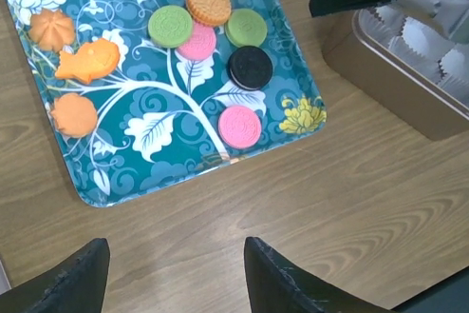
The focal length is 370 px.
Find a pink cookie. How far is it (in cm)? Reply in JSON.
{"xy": [238, 121], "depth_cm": 36.7}
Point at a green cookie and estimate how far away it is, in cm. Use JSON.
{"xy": [171, 23], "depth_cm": 36.1}
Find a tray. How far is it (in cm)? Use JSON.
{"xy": [154, 140], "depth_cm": 35.1}
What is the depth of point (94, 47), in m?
0.339
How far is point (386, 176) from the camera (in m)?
0.406
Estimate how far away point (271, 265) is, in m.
0.112
